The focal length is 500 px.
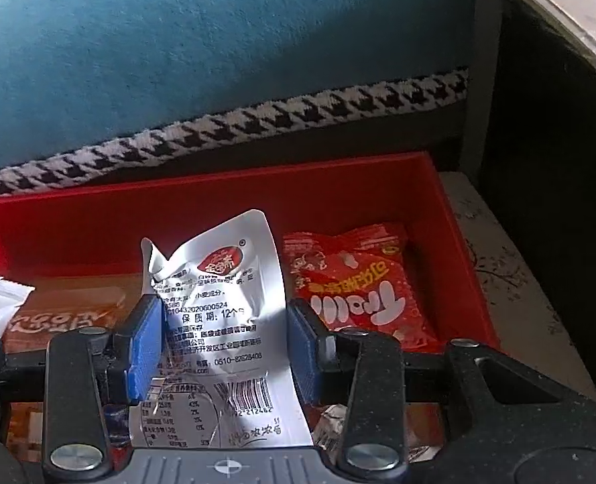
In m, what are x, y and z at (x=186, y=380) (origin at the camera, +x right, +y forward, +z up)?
(-0.030, 0.133, -0.039)

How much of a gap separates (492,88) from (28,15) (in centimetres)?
28.2

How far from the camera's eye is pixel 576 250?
23.8 cm

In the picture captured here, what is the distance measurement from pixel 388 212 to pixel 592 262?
12.4 centimetres

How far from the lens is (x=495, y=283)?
0.955 feet

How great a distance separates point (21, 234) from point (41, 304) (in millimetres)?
50

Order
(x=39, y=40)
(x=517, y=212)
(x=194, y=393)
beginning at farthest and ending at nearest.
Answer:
(x=517, y=212), (x=39, y=40), (x=194, y=393)

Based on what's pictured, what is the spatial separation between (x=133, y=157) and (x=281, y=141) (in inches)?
3.35

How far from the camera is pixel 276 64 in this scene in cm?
25.3

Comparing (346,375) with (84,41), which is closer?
(346,375)

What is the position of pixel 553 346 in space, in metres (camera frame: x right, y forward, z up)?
(0.147, 0.256, -0.062)

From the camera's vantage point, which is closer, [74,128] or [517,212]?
[74,128]

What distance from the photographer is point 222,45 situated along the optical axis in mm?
241

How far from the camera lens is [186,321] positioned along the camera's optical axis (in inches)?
5.29

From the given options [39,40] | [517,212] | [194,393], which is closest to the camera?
[194,393]

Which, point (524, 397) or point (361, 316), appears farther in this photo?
point (361, 316)

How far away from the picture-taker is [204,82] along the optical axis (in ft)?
0.821

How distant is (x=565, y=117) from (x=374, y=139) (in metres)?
0.122

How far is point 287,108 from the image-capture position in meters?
0.271

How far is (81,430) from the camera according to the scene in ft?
0.201

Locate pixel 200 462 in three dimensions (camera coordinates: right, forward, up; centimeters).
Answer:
(-1.2, 5.9, -2.8)

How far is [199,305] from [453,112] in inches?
9.55

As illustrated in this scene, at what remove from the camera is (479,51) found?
0.273m
